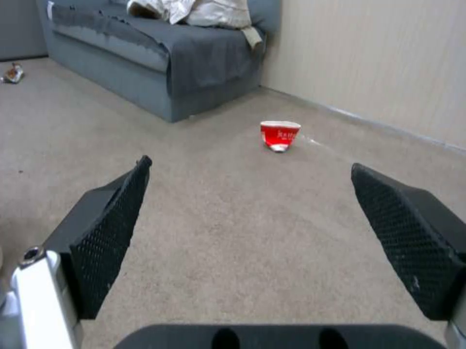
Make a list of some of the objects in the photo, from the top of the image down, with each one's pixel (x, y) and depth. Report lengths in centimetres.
1. dark gray blanket: [200, 57], 100.8 cm
2. gray sofa: [175, 73], 92.3 cm
3. crumpled wrapper: [13, 75], 131.2 cm
4. red paper cup: [277, 135], 91.0 cm

